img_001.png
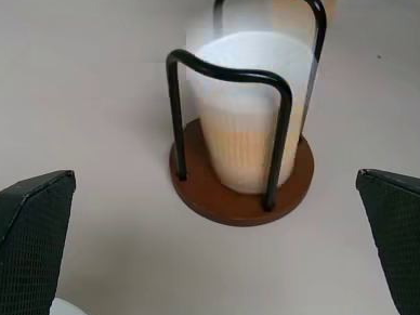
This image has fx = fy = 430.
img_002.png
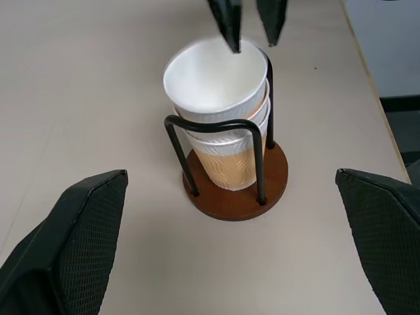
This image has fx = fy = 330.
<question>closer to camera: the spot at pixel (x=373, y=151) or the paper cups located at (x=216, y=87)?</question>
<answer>the paper cups located at (x=216, y=87)</answer>
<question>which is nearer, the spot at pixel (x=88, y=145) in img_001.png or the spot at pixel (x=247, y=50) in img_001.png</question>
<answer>the spot at pixel (x=247, y=50) in img_001.png</answer>
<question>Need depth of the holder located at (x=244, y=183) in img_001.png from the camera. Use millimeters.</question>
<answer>approximately 286 millimeters</answer>
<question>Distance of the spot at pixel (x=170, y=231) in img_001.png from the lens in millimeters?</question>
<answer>approximately 284 millimeters</answer>
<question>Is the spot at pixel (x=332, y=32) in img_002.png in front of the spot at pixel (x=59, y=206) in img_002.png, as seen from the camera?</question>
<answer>no</answer>
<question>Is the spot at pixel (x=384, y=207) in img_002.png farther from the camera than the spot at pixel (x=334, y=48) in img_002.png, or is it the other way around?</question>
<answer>the spot at pixel (x=334, y=48) in img_002.png</answer>
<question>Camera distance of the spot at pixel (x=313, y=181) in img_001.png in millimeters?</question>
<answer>approximately 307 millimeters</answer>
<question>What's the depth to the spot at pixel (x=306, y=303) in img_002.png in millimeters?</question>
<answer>approximately 247 millimeters</answer>
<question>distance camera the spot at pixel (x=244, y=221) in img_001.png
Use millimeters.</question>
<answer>approximately 283 millimeters</answer>
